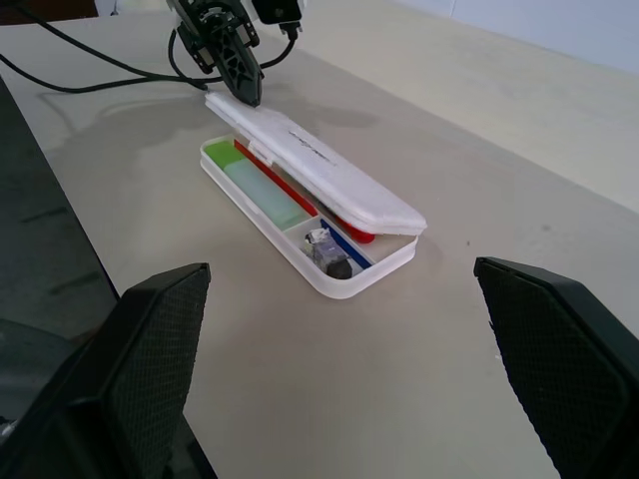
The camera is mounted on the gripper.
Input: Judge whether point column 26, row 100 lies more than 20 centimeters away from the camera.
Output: Yes.
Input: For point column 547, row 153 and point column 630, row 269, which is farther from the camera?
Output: Point column 547, row 153.
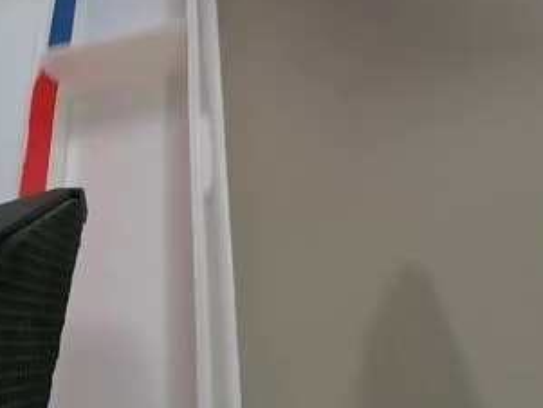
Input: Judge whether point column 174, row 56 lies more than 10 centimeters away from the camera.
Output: Yes.
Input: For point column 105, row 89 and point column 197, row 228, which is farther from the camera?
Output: Point column 105, row 89.
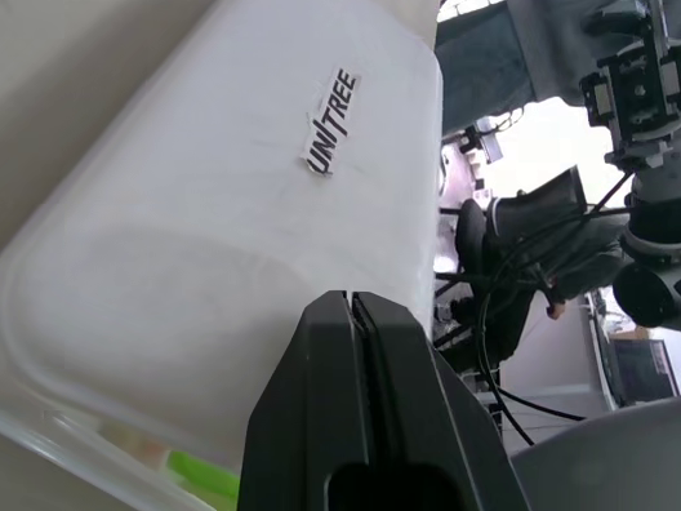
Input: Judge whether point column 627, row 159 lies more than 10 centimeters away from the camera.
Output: Yes.
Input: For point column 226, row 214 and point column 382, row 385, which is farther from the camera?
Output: Point column 226, row 214.
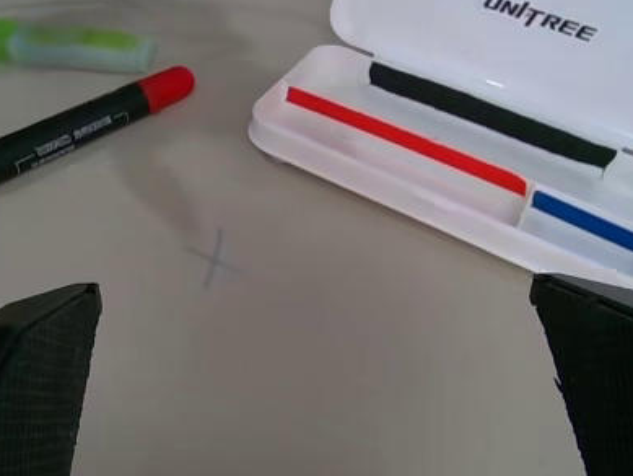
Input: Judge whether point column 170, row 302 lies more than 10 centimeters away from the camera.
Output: Yes.
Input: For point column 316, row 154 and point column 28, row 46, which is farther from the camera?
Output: Point column 28, row 46.
